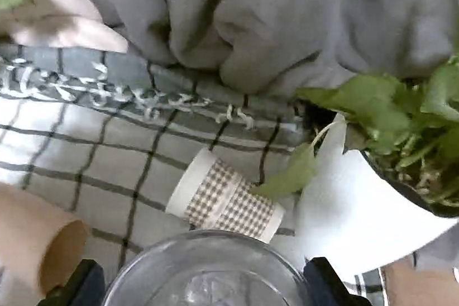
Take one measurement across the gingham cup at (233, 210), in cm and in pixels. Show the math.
Real size ≈ 8.9 cm
Endpoints: (181, 177), (273, 235)
Size in the image = √((273 − 181)² + (235 − 177)²) = 109 px
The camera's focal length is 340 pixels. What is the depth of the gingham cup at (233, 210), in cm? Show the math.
Distance from the camera = focal length × real size ÷ size in the image = 340 × 8.9 ÷ 109 = 27.8 cm
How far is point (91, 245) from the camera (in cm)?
29.3
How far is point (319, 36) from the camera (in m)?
0.27
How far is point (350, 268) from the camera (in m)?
0.25
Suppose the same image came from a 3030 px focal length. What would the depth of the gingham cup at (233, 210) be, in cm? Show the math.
Distance from the camera = focal length × real size ÷ size in the image = 3030 × 8.9 ÷ 109 = 247.4 cm
